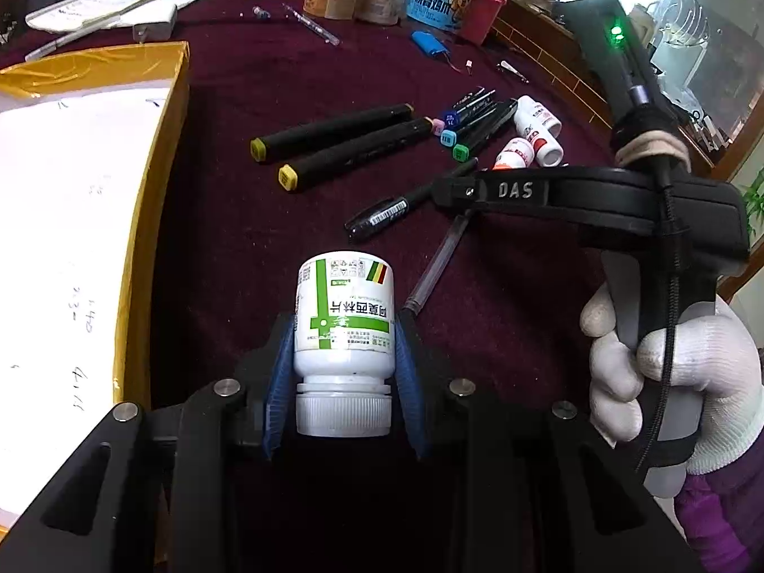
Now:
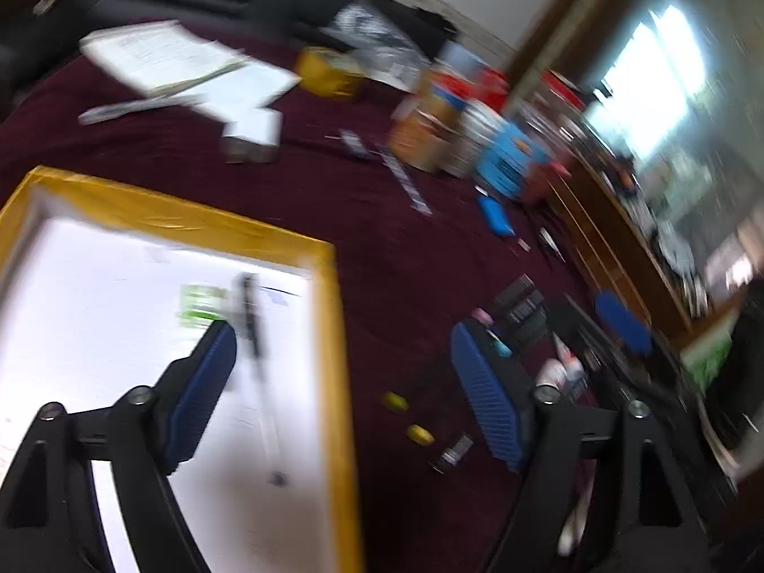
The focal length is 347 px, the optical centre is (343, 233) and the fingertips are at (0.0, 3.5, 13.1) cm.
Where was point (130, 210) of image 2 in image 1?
[41, 78]
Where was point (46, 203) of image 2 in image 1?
out of view
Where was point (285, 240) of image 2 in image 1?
[153, 53]
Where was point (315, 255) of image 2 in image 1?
[178, 59]
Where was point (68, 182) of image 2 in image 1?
[0, 75]
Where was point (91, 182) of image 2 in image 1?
[14, 70]
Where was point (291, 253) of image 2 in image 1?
[161, 65]
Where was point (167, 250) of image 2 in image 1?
[72, 99]
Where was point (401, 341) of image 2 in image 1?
[288, 119]
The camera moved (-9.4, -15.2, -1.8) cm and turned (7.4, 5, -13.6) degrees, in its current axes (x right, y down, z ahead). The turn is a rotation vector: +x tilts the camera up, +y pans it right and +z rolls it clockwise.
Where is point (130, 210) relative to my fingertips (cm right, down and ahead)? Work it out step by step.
In image 1: (41, 78)
Lens distortion: too large to triangulate
Estimated depth: about 20.6 cm
Right of the camera: about -14.7 cm
Down from the camera: about -1.5 cm
From the fingertips = (right, down, depth) - fingertips = (-14.7, -1.5, 20.6) - (0.0, 3.5, 13.1) = (-14.7, -5.0, 7.5) cm
Would closing now pinch that exact spot? no
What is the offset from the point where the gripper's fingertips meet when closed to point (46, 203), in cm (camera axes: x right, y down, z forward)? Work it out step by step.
In image 1: out of view, so can't triangulate
Estimated depth: about 18.0 cm
Right of the camera: about -21.2 cm
Down from the camera: about -2.2 cm
From the fingertips = (right, down, depth) - fingertips = (-21.2, -2.2, 18.0) - (0.0, 3.5, 13.1) = (-21.2, -5.7, 4.9) cm
Would closing now pinch that exact spot? no
